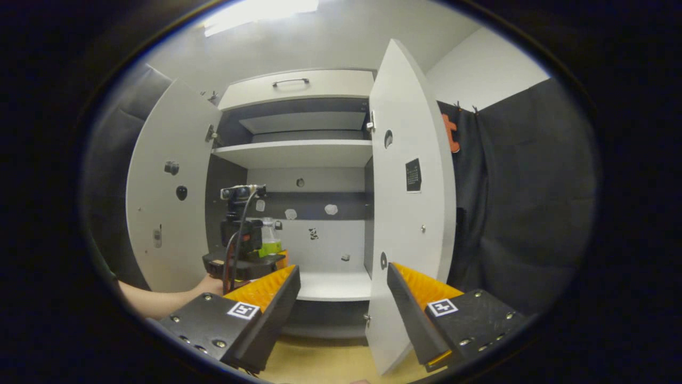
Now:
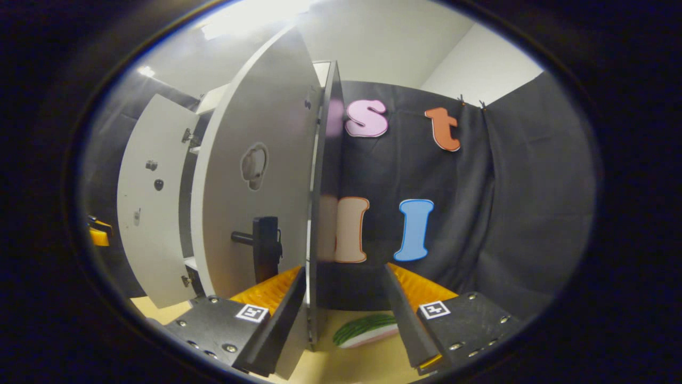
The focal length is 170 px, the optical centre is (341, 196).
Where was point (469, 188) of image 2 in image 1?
[469, 184]
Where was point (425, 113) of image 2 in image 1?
hidden
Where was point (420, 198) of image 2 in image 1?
hidden
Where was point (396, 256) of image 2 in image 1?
hidden
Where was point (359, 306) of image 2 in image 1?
hidden
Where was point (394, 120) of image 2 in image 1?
hidden
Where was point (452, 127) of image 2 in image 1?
[452, 131]
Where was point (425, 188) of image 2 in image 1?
hidden
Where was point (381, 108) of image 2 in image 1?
hidden
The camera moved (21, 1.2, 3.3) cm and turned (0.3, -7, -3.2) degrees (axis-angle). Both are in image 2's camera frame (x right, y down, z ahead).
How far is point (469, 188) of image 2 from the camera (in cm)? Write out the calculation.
In image 1: (469, 184)
Lens distortion: too large to triangulate
Depth ≈ 65.0 cm
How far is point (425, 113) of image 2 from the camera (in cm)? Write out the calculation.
In image 1: hidden, so can't triangulate
Depth ≈ 68.0 cm
